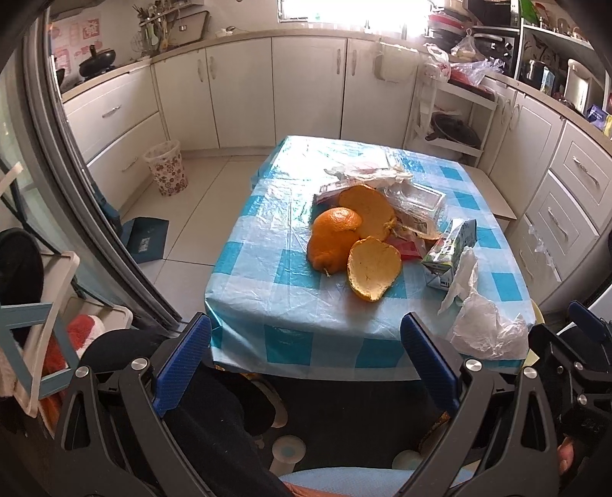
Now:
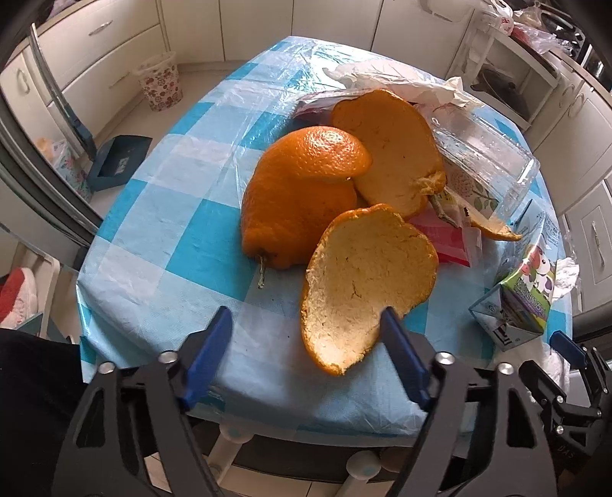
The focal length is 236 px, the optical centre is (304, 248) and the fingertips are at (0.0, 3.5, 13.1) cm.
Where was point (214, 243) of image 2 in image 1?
[296, 268]
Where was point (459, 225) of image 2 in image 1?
[412, 240]
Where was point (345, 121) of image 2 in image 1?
[345, 201]
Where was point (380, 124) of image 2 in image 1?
[363, 200]
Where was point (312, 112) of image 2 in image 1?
[326, 199]
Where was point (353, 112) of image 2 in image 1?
[349, 197]
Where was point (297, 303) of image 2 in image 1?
[344, 283]
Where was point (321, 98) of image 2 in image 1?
[330, 190]
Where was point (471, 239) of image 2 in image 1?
[419, 245]
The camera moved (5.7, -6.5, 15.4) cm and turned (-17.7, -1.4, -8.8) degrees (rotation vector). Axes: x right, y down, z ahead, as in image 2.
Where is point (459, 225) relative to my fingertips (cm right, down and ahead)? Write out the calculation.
Match in image 1: (412, 240)
Lens distortion: too large to triangulate
Estimated depth ≈ 14.7 cm
Right of the camera ≈ 11.5 cm
Down from the camera ≈ -1.7 cm
From the fingertips = (right, down, depth) − fingertips = (11.5, -1.7, 14.7) − (0.0, 3.5, 13.1) = (11.5, -5.2, 1.6) cm
Between the fingers? no
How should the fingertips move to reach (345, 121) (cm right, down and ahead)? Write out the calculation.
Match in image 1: (345, 201)
Lens distortion: too large to triangulate
Estimated depth ≈ 15.9 cm
Right of the camera ≈ 3.1 cm
Down from the camera ≈ -9.7 cm
From the fingertips = (right, down, depth) − fingertips = (3.1, -9.7, 15.9) − (0.0, 3.5, 13.1) = (3.1, -13.2, 2.8) cm
Between the fingers? no
